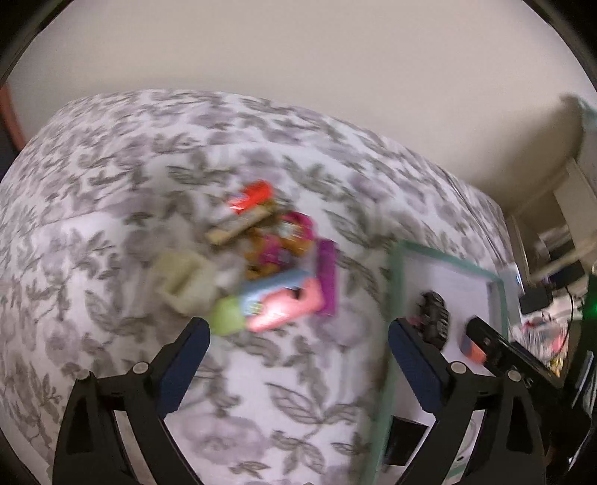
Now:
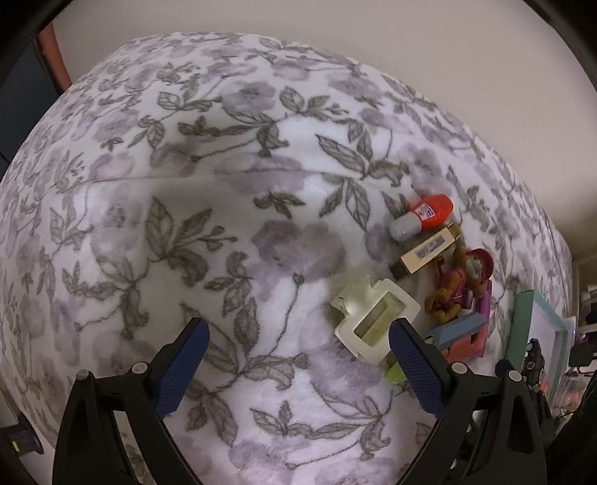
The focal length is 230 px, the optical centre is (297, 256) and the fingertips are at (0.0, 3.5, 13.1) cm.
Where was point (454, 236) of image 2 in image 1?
[269, 211]
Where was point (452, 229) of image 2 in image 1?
[267, 206]
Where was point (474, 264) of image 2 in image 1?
[282, 226]
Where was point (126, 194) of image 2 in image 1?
[59, 230]
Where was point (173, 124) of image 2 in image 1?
[86, 178]
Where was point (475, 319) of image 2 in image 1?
[292, 275]
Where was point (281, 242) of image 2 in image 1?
[138, 243]
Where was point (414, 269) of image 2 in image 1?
[220, 242]
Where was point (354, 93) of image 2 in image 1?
[207, 123]
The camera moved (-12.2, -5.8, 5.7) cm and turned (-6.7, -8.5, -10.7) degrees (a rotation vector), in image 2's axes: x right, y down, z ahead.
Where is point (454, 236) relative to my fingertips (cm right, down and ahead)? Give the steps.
Match in image 1: (269, 211)
Lens distortion: too large to triangulate
Depth by eye ≈ 16.6 cm
Right of the camera ≈ 13.6 cm
Down from the camera ≈ -1.7 cm
From the fingertips = (right, down, depth) - fingertips = (13.6, -1.7, 16.6) - (0.0, 3.5, 13.1) = (13.6, -5.2, 3.5) cm
Would closing now pinch that exact spot? no
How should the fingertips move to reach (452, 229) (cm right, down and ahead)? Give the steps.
Match in image 1: (267, 206)
Lens distortion: too large to triangulate
Depth by eye ≈ 16.8 cm
Right of the camera ≈ 13.6 cm
Down from the camera ≈ -2.4 cm
From the fingertips = (right, down, depth) - fingertips = (13.6, -2.4, 16.8) - (0.0, 3.5, 13.1) = (13.6, -5.9, 3.7) cm
Would closing now pinch that exact spot? no
